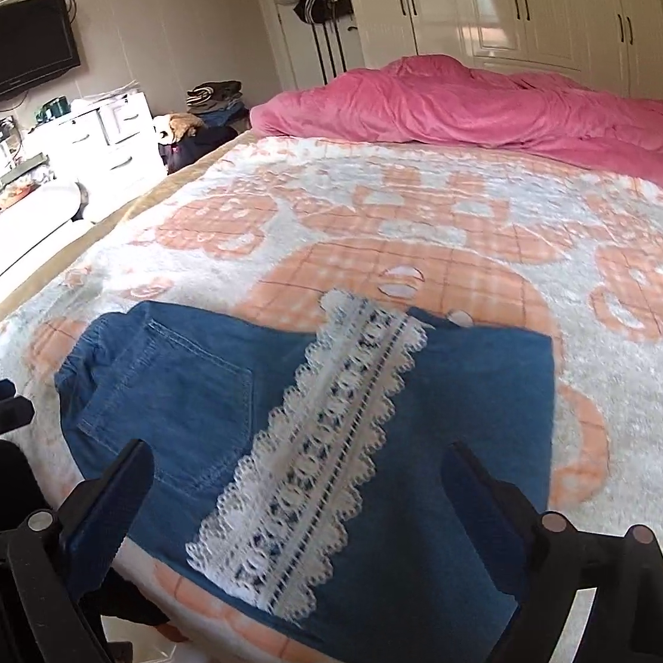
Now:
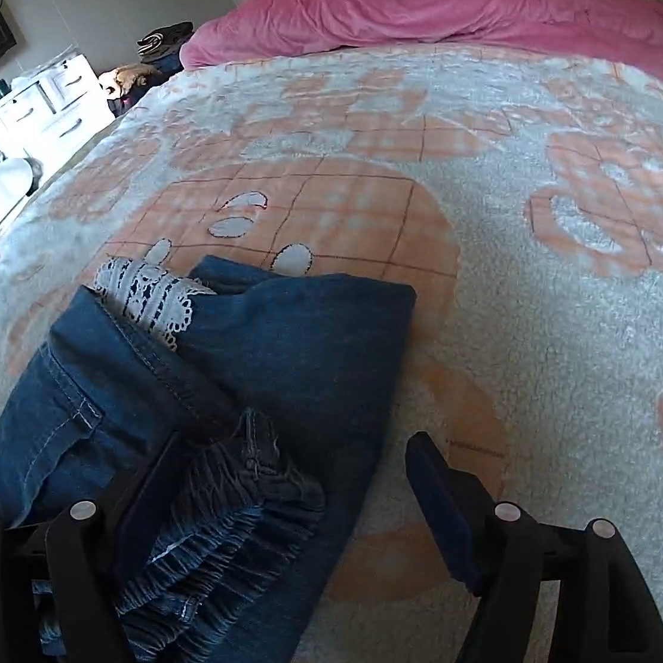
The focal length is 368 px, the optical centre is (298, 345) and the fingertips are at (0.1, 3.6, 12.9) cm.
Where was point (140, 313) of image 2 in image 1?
[380, 335]
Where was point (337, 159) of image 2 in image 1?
[464, 251]
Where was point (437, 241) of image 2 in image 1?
[546, 317]
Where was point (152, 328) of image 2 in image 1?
[391, 347]
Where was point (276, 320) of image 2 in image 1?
[499, 353]
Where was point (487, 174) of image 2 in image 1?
[564, 275]
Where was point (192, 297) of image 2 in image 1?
[425, 328]
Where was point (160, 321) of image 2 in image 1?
[398, 342]
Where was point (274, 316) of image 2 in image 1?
[498, 350]
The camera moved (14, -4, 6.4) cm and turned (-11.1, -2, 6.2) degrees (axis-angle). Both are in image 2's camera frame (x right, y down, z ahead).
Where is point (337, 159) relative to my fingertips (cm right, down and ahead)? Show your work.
In image 1: (464, 251)
Lens distortion: too large to triangulate
Depth by eye ≈ 25.3 cm
Right of the camera ≈ 3.0 cm
Down from the camera ≈ -14.1 cm
From the fingertips = (right, down, depth) − fingertips = (3.0, -14.1, 25.3) − (0.1, 3.6, 12.9) = (2.9, -17.7, 12.4) cm
Between the fingers? no
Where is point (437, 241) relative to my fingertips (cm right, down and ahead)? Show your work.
In image 1: (546, 317)
Lens distortion: too large to triangulate
Depth by eye ≈ 17.8 cm
Right of the camera ≈ 7.3 cm
Down from the camera ≈ -5.5 cm
From the fingertips = (right, down, depth) − fingertips = (7.3, -5.5, 17.8) − (0.1, 3.6, 12.9) = (7.2, -9.1, 4.9) cm
Between the fingers? no
